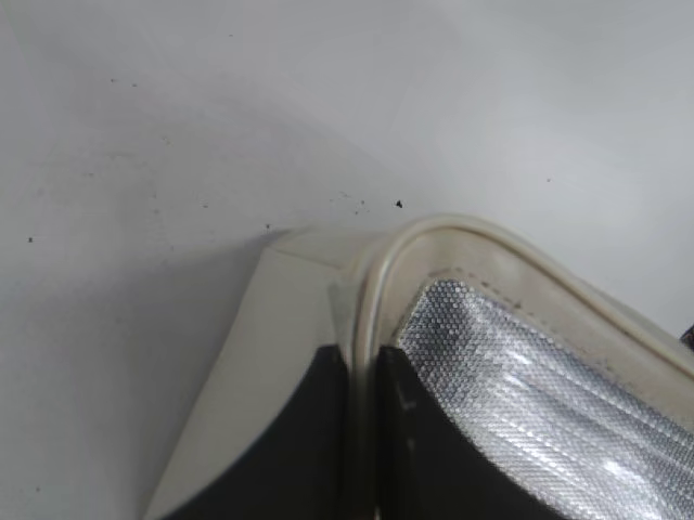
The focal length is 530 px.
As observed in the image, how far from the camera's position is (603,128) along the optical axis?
0.316 m

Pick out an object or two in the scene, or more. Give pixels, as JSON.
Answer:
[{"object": "window", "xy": [521, 402]}]

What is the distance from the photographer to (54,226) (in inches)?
9.10

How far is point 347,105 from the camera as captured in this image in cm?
27.0

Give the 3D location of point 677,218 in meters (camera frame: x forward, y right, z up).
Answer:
(0.330, 0.202, 0.015)

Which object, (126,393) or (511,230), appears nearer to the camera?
(126,393)

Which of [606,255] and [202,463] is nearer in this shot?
[202,463]

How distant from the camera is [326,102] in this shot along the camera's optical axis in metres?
0.267

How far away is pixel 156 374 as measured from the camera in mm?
242

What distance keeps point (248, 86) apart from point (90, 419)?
16.7cm

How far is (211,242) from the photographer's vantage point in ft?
0.820

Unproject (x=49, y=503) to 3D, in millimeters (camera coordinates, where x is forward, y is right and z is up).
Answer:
(228, -126, -111)

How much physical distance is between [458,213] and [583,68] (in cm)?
12.1

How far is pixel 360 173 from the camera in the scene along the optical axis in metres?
0.272

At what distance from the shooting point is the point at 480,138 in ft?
0.959

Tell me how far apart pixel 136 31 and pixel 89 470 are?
0.194 metres

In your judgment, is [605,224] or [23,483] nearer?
[23,483]

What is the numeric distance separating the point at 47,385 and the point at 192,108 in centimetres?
13.6
